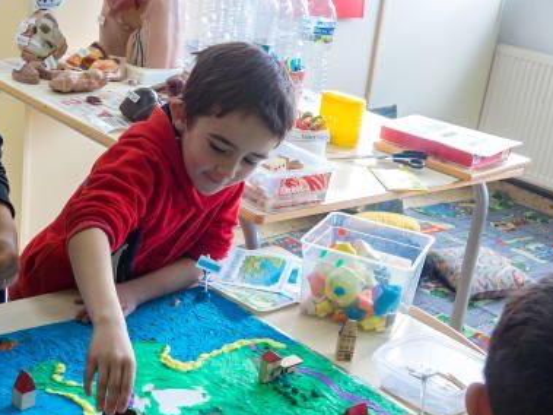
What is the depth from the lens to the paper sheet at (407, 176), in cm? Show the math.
Edges: (370, 173), (460, 184)
Actual span across the view ≈ 22.9 cm
Span in the image = √((460 - 370)² + (184 - 173)²) = 91 px
Focal length ≈ 900 px
Distance from the camera = focal length · actual span / span in the image = 900 · 22.9 / 91 = 226.5 cm
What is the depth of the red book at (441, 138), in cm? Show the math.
Edges: (381, 125), (505, 159)
Actual span across the view ≈ 35.1 cm
Span in the image = √((505 - 381)² + (159 - 125)²) = 129 px
Distance from the camera = focal length · actual span / span in the image = 900 · 35.1 / 129 = 244.9 cm
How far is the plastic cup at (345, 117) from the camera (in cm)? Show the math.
Edges: (343, 92), (343, 150)
Actual span across the view ≈ 16.0 cm
Span in the image = 150 - 92 = 58 px
Distance from the camera = focal length · actual span / span in the image = 900 · 16.0 / 58 = 248.3 cm
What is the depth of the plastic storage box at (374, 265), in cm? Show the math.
Edges: (301, 246), (419, 281)
Actual span across the view ≈ 19.7 cm
Span in the image = √((419 - 301)² + (281 - 246)²) = 123 px
Distance from the camera = focal length · actual span / span in the image = 900 · 19.7 / 123 = 144.1 cm
